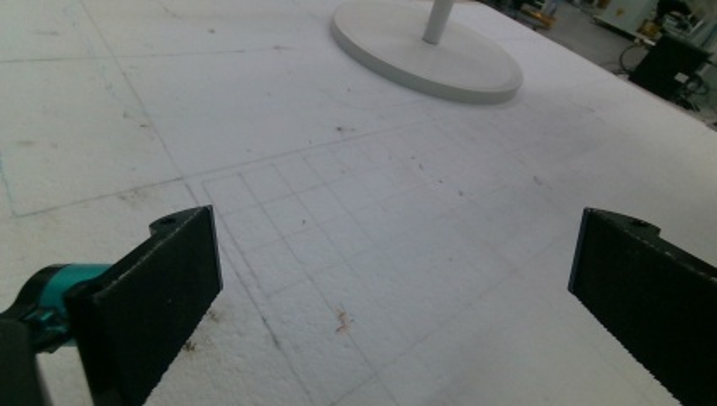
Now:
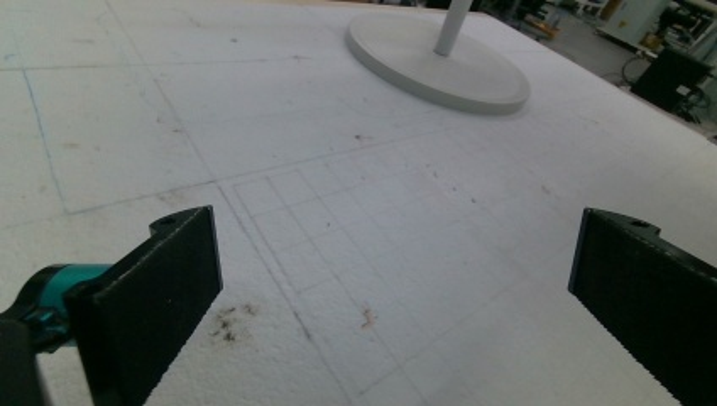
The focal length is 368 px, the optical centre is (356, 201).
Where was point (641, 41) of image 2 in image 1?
[639, 29]
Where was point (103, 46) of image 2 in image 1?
[70, 38]
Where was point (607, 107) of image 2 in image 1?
[603, 94]
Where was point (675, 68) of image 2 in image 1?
[673, 55]
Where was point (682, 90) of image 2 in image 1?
[680, 77]
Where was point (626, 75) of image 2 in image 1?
[624, 63]
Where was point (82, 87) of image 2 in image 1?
[42, 81]
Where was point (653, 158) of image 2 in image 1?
[650, 145]
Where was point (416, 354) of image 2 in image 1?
[395, 359]
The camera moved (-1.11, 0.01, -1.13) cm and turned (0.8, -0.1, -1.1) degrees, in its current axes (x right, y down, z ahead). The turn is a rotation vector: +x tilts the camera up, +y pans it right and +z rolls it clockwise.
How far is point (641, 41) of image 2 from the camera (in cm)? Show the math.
In image 1: (639, 29)
Lens distortion: small
Corrected for the turn = (639, 29) rotated by (-0.8, 0.1, 1.1) degrees = (641, 40)
Shift in y = 40 - 41 = -1 px, too small to triangulate
Depth ≈ 328.4 cm
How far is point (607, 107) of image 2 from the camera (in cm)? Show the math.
In image 1: (603, 94)
Lens distortion: small
Corrected for the turn = (603, 94) rotated by (-0.8, 0.1, 1.1) degrees = (605, 104)
Shift in y = 104 - 107 = -3 px, too small to triangulate
Depth ≈ 46.4 cm
